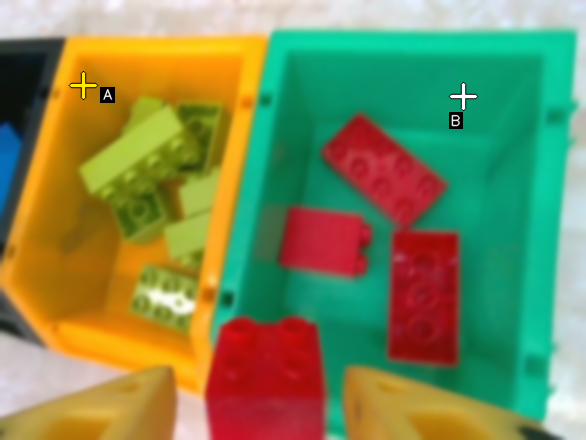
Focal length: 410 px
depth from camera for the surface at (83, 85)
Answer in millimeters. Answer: 227
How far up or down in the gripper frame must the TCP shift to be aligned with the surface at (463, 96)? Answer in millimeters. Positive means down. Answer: -49
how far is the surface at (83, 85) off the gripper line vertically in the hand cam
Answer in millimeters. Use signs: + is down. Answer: -49
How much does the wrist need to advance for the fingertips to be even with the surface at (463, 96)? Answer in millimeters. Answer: 127
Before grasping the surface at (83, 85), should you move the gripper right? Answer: no
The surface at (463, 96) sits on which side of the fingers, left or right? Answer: right
